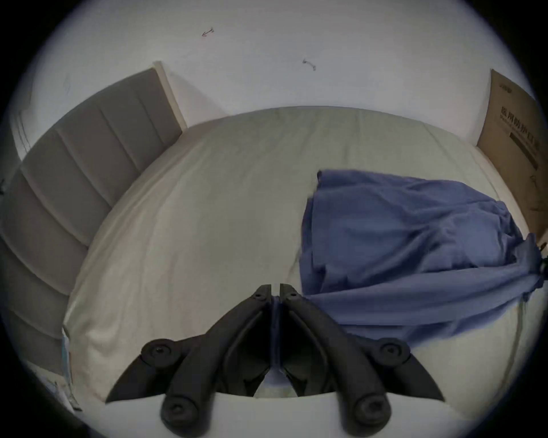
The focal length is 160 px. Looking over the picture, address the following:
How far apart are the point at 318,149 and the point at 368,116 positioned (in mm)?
311

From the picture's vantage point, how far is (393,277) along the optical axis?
13.4cm

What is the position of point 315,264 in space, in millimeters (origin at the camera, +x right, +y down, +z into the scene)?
(43, 46, 160)

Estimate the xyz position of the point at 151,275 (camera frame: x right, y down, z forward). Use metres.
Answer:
(-0.174, 0.079, 0.180)

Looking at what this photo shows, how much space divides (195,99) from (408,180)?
0.811 meters

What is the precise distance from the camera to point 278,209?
0.215m

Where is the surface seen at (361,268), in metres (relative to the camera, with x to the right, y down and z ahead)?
(0.091, 0.051, 0.148)

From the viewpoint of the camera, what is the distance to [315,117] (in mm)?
407

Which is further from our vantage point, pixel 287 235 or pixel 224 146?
pixel 224 146

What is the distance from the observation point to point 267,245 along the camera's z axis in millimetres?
185

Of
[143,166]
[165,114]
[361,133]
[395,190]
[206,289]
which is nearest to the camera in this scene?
[206,289]

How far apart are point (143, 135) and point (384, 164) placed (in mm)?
724

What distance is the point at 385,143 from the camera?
28.6 centimetres

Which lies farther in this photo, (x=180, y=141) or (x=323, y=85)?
(x=180, y=141)

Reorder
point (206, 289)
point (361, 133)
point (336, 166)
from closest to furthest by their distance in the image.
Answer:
point (206, 289)
point (336, 166)
point (361, 133)

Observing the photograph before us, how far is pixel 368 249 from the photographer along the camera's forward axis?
0.525 feet

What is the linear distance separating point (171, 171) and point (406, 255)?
48.8 centimetres

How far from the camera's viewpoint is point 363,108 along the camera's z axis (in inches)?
17.48

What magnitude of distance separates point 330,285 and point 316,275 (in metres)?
0.018

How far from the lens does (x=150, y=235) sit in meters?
0.227

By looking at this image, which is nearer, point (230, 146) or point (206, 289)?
point (206, 289)

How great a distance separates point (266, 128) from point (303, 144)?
14.7 cm

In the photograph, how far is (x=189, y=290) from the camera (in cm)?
16.3
